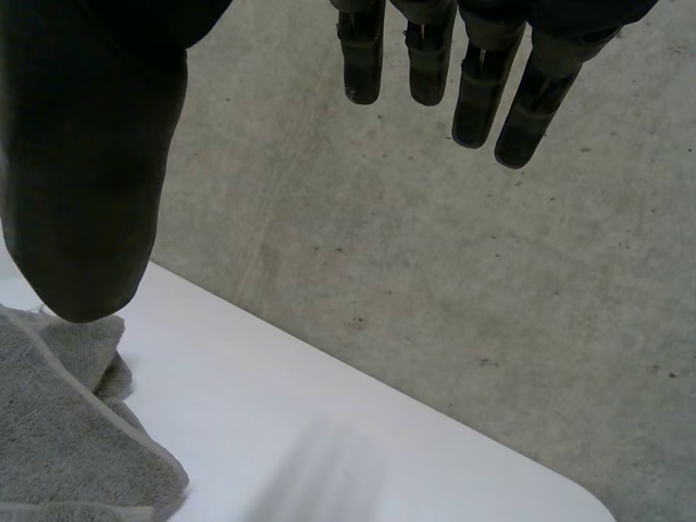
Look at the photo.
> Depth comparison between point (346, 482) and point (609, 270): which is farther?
point (609, 270)
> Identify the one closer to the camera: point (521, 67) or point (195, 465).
point (195, 465)
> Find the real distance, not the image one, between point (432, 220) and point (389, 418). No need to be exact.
roughly 29 centimeters
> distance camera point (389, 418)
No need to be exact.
roughly 59 centimeters
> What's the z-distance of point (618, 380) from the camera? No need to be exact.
roughly 61 centimeters
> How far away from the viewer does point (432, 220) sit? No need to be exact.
roughly 65 centimeters
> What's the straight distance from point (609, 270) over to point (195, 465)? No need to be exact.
roughly 57 centimeters
